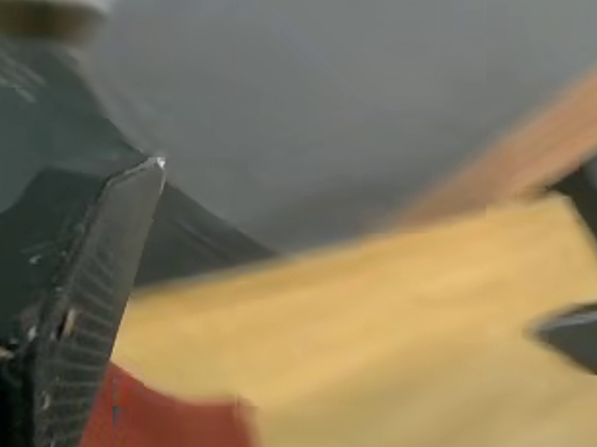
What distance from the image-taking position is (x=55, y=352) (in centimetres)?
6.9

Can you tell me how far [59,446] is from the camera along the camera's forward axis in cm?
7.4

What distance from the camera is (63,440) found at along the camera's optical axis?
0.07 m

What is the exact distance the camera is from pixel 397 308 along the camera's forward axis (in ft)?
1.53

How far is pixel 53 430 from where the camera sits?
72 mm

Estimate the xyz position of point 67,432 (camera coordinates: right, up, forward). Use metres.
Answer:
(-0.022, -0.020, 0.076)

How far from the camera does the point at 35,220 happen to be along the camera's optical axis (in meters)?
0.08

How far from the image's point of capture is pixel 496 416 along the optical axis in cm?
44.4

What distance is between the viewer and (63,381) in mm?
72

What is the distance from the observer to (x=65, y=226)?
75 mm
